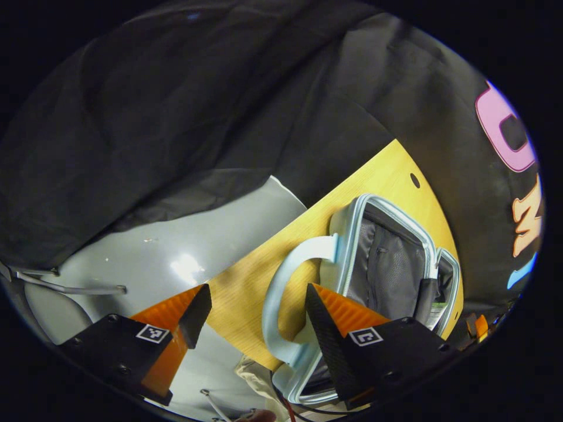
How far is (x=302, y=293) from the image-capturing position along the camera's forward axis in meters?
0.198

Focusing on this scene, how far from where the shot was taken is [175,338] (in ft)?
0.190

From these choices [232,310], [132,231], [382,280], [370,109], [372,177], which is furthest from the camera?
[132,231]

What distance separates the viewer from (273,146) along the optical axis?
78.2cm

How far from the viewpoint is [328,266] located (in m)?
0.191

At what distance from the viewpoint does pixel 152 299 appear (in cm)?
66.6

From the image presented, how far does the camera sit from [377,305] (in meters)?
0.218

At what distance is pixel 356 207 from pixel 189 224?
0.913m

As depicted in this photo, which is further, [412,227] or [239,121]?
[239,121]

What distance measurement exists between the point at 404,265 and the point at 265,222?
0.879 m

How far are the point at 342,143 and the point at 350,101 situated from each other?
0.216 metres

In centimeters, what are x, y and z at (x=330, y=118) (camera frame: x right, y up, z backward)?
(20.9, 42.6, -66.5)

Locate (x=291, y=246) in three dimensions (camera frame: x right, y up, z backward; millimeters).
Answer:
(12, -48, -222)

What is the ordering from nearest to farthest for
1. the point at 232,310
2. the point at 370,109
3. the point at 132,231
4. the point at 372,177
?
the point at 232,310 < the point at 372,177 < the point at 370,109 < the point at 132,231

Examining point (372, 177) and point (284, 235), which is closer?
point (284, 235)

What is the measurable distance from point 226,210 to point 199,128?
626 mm

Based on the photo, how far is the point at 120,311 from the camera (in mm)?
540

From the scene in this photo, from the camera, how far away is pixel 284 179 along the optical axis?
1.147m

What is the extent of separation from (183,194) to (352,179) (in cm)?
66.2

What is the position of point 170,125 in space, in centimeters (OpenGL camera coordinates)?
(-27.5, 25.4, -37.1)

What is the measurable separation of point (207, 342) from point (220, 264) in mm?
475

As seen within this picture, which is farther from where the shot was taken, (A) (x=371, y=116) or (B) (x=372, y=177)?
(A) (x=371, y=116)

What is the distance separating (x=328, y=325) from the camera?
0.083 meters
